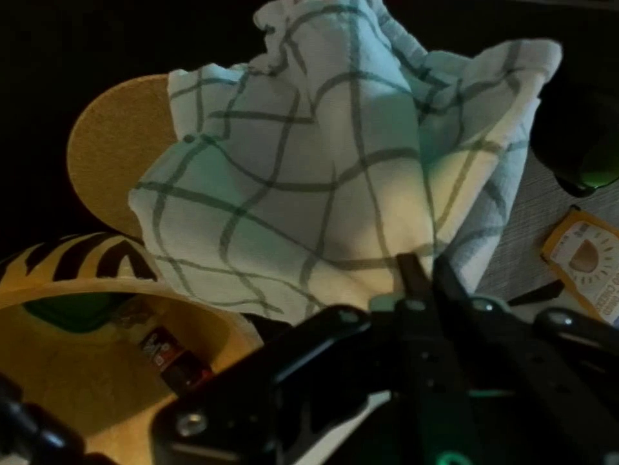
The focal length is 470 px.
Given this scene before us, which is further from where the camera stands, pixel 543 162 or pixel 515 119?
pixel 543 162

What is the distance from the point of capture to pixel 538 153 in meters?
0.566

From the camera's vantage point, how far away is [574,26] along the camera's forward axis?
1.650 ft

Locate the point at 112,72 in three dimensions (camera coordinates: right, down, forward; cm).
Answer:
(-16.5, -13.4, 40.7)

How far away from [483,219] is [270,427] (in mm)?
125

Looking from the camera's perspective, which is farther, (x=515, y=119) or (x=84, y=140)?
(x=84, y=140)

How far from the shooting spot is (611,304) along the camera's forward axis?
0.615m

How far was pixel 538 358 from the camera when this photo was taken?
0.313 ft

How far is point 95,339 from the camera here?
1.811ft

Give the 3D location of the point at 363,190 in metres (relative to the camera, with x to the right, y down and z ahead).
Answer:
(0.020, -0.016, 0.175)

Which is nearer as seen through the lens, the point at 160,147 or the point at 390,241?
the point at 390,241

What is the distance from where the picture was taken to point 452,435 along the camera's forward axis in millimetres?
73

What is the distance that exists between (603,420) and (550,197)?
26.08 inches

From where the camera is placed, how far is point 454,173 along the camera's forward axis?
168 mm

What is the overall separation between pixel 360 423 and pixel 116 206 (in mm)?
437

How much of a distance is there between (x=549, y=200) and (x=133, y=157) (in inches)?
21.82

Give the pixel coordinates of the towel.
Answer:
[331,154]

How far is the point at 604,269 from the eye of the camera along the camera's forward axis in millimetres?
629
